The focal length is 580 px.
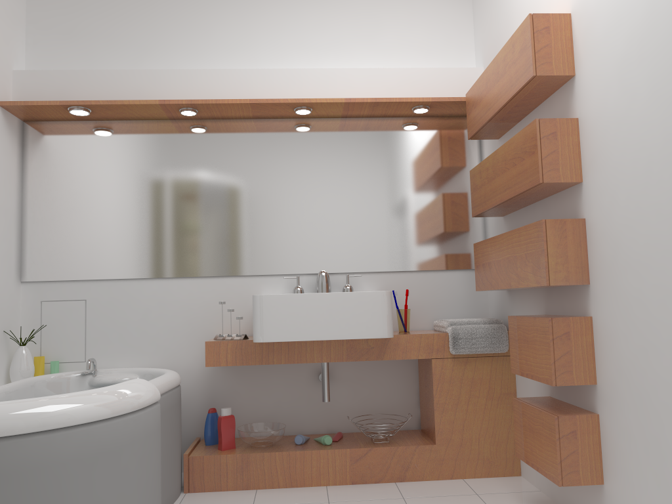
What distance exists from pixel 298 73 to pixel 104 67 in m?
1.10

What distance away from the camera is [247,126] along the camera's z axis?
10.8 feet

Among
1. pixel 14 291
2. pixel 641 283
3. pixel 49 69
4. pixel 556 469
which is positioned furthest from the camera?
pixel 49 69

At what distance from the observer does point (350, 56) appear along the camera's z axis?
11.1ft

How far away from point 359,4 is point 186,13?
39.4 inches

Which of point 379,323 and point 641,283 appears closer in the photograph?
point 641,283

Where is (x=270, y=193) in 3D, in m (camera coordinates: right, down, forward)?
(-0.37, -0.33, 3.26)

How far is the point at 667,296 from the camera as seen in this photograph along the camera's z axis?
1.69 meters

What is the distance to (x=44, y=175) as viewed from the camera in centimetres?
319

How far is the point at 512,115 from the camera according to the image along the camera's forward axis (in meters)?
2.66

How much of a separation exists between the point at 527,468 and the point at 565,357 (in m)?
0.94

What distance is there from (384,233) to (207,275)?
1007 mm

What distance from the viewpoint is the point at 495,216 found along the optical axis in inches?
118

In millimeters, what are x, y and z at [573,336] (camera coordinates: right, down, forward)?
(863, 308, 2111)

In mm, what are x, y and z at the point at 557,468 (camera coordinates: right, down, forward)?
(788, 770, 2071)

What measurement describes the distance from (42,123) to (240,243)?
4.19 feet

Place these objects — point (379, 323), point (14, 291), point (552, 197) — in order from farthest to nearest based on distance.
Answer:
point (14, 291) > point (379, 323) > point (552, 197)

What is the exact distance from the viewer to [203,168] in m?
3.25

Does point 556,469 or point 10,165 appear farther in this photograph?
point 10,165

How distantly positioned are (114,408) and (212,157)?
192cm

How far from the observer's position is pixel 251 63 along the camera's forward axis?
10.9 ft

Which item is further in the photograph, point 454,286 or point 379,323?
point 454,286

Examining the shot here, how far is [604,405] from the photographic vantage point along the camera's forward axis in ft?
6.73
